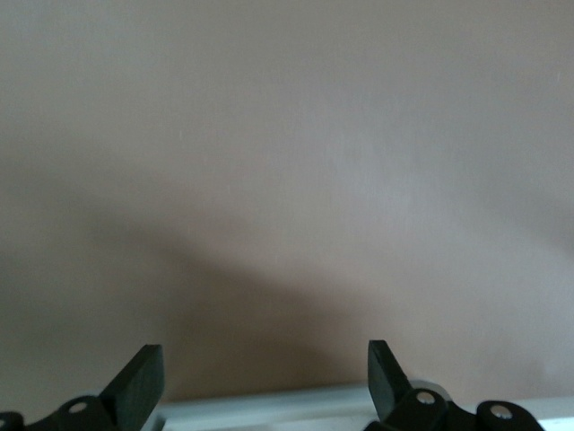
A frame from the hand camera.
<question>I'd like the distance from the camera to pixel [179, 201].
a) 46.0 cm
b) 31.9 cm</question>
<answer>b</answer>
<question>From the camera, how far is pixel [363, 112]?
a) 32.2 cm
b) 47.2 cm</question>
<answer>a</answer>
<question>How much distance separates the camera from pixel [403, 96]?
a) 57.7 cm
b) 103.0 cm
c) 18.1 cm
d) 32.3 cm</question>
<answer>d</answer>
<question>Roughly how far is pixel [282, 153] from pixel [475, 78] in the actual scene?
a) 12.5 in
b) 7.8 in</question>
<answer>b</answer>
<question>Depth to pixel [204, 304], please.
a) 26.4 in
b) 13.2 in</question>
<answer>b</answer>
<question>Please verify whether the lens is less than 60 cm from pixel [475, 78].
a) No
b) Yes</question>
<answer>b</answer>
